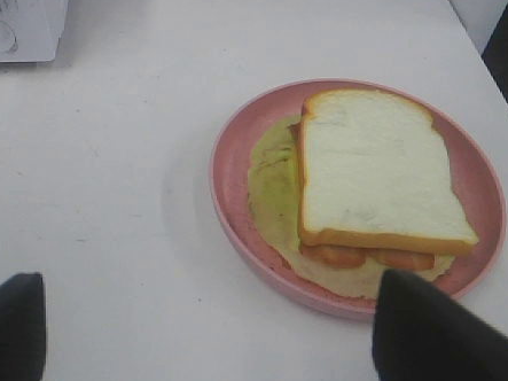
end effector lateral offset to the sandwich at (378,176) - Right: 119 mm.
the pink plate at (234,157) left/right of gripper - Right.
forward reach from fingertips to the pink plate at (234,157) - 314 mm.
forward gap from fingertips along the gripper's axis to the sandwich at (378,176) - 256 mm.
